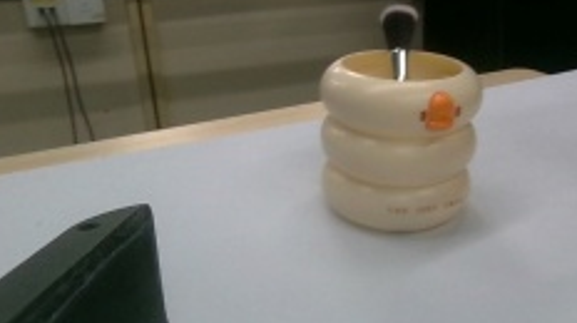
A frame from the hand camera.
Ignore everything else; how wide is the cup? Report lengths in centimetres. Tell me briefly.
The span of the cup from edge to edge is 10 cm.
